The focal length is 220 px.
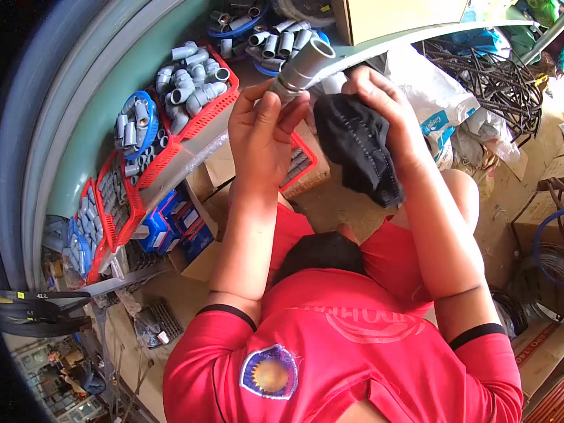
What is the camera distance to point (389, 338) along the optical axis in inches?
8.17

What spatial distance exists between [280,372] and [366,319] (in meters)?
0.151

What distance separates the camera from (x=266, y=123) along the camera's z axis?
21.5 centimetres

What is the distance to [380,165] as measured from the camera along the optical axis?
0.186 meters

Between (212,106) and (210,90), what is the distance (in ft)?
0.185

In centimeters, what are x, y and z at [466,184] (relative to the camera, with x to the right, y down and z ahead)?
(31.6, -5.1, 27.2)

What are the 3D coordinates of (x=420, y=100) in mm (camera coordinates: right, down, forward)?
(431, -368, 526)

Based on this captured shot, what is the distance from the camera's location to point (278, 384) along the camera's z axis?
0.156 m

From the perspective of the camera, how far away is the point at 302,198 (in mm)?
1099

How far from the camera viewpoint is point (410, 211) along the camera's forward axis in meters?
0.249

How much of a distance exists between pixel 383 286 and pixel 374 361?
8.16 inches

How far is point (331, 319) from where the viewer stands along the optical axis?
253 mm

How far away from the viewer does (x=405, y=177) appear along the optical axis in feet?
0.737

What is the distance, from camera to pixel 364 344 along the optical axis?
0.205 metres

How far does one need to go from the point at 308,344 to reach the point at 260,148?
0.711 feet

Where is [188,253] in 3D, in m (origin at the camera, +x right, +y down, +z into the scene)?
(-0.483, 0.205, 1.018)

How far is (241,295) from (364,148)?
0.296 meters
